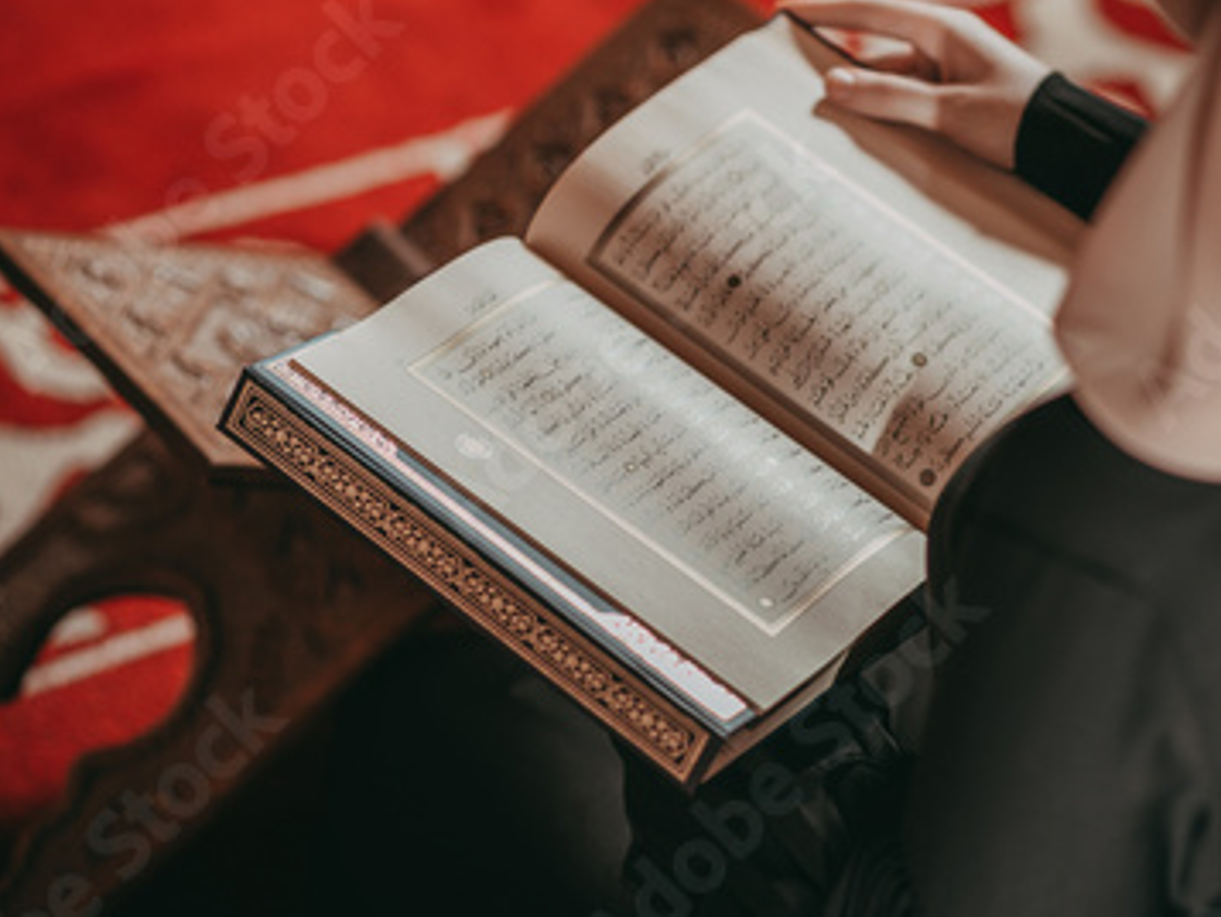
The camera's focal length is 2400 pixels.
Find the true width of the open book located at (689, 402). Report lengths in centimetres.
29.0
